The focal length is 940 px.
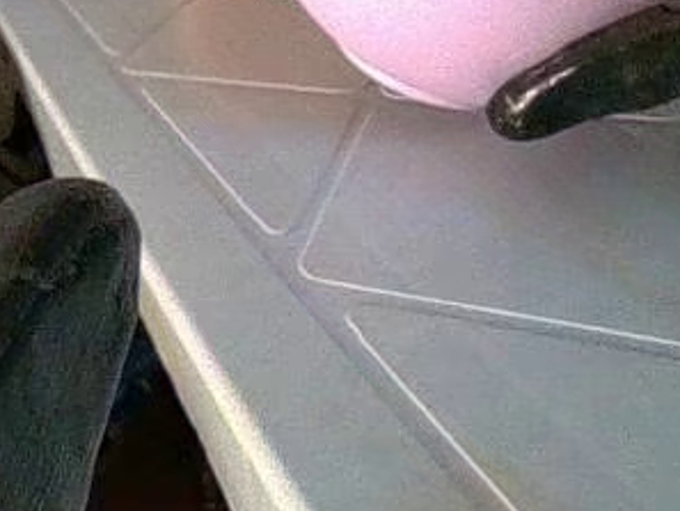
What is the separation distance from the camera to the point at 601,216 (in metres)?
0.233

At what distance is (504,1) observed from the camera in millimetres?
208

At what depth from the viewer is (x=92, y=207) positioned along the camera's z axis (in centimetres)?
9.1

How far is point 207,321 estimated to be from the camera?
0.217 m

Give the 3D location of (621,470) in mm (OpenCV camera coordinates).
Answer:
(50, 38, 165)

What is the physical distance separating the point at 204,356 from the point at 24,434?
0.455 feet

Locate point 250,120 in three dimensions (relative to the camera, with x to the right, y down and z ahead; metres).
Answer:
(-0.029, -0.045, 0.304)

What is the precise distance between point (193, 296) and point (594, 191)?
0.356 feet

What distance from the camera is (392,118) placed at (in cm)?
29.5

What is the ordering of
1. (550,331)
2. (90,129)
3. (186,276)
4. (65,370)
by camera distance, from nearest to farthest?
(65,370), (550,331), (186,276), (90,129)

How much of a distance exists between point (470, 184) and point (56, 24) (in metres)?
0.242

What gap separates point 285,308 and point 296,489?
0.052 metres

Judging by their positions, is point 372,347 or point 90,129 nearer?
point 372,347

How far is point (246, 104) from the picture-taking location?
12.40 inches

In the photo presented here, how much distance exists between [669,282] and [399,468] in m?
0.081

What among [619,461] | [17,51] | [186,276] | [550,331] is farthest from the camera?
[17,51]

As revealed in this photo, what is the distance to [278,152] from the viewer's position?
11.14 inches

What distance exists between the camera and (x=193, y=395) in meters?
0.221

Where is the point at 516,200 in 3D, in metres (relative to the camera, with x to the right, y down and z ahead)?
(0.047, -0.015, 0.243)

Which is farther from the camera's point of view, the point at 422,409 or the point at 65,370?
the point at 422,409

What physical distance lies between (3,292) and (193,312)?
0.147m

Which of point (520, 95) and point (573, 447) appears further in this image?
point (520, 95)

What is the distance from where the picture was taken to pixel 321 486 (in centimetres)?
17.2
